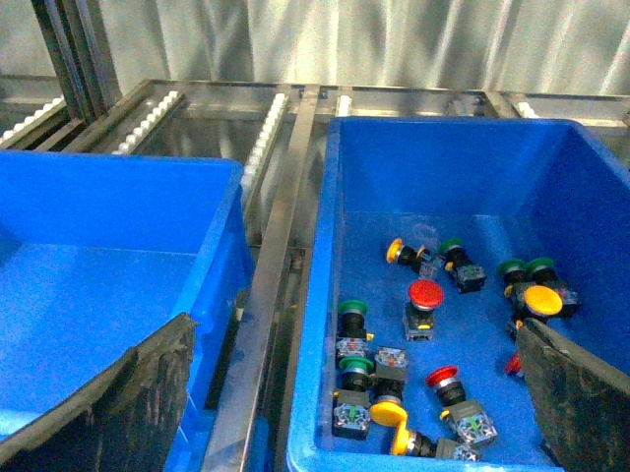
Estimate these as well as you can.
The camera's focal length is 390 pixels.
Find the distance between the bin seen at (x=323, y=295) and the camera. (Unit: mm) About 339 mm from the camera.
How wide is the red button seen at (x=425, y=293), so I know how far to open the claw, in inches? I'd put it at 1.7 in.
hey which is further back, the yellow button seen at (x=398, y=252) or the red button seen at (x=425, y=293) Farther: the yellow button
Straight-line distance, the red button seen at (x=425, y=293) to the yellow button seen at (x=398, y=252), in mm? 120 mm
